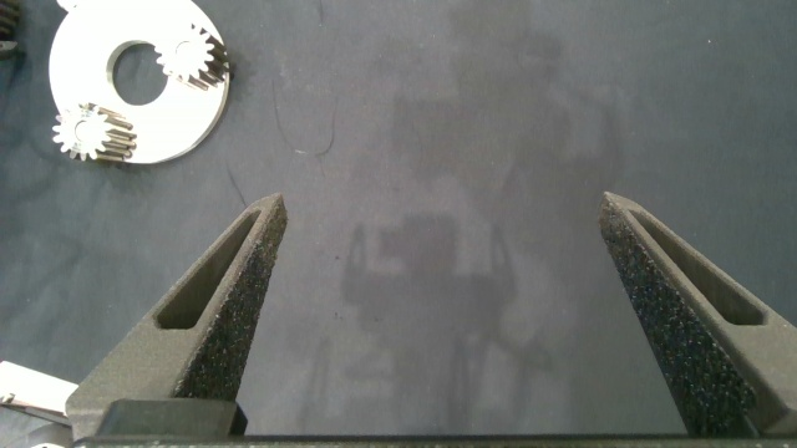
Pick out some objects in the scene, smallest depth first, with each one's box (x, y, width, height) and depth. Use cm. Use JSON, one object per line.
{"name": "small metal gear", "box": [156, 25, 73, 66], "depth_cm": 27.9}
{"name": "small metal gear", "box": [52, 103, 84, 59], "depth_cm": 28.6}
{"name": "round metal plate", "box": [50, 0, 179, 164], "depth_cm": 30.7}

